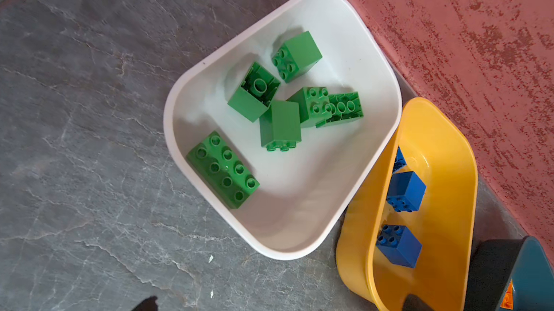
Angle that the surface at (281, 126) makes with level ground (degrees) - 2°
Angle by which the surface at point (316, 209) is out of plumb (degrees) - 6°
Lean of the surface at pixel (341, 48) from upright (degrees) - 6°
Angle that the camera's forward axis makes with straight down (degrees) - 29°
